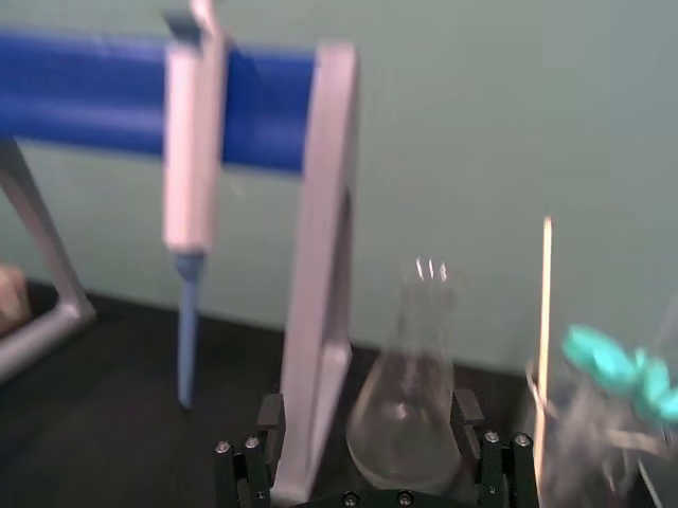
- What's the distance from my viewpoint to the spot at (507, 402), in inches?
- 14.5 inches
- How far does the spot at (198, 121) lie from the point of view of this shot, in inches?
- 8.5 inches
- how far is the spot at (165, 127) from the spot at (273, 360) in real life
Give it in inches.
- 9.3 inches
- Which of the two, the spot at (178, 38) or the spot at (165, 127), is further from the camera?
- the spot at (165, 127)
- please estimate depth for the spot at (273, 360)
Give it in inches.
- 15.8 inches
